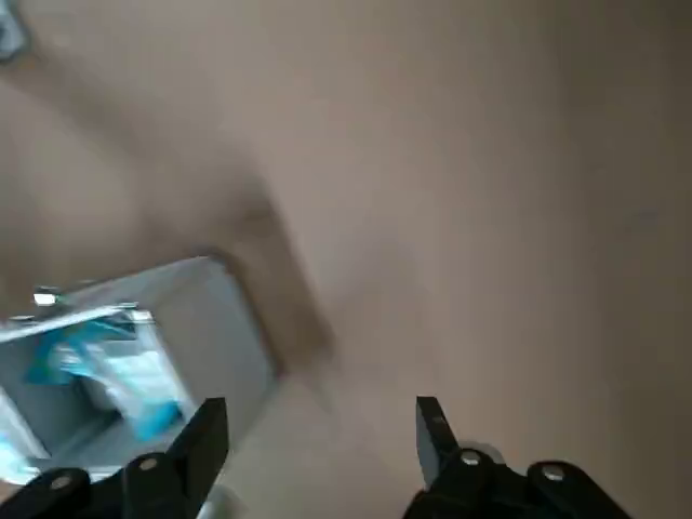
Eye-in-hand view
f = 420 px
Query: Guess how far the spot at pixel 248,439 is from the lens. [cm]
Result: 50 cm
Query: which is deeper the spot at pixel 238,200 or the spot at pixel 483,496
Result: the spot at pixel 238,200
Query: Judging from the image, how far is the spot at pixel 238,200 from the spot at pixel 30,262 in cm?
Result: 30 cm
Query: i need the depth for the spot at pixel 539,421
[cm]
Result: 38 cm
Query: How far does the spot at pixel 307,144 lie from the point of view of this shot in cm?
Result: 34 cm
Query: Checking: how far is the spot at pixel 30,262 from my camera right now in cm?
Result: 49 cm
